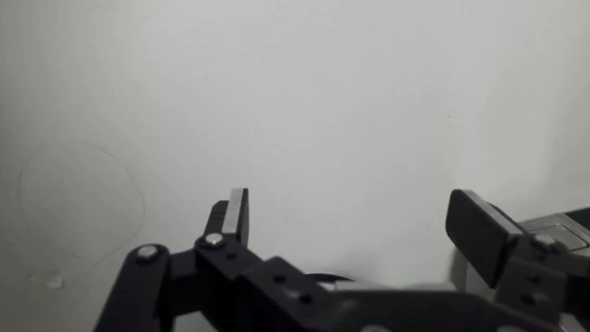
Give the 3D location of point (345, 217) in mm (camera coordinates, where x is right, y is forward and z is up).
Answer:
(40, 296, -41)

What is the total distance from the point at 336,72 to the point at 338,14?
0.036m

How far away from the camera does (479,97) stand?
0.880 ft

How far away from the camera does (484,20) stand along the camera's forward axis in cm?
24.4

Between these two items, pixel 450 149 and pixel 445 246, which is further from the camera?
pixel 445 246

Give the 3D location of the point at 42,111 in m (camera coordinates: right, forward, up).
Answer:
(-0.158, 0.219, 0.034)

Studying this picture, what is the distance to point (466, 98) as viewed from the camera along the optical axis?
0.267 metres

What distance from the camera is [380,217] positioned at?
0.992 feet

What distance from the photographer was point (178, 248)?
0.283 m

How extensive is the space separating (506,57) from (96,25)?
0.266 m

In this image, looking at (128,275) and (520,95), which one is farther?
(520,95)

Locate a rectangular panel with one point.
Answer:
(558,236)

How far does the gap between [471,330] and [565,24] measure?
0.869ft

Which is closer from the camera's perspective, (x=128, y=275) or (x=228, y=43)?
(x=128, y=275)

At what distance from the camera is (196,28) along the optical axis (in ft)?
0.702

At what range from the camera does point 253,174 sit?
0.265 m

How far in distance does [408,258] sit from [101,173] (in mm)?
258

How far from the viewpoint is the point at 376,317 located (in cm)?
7.8
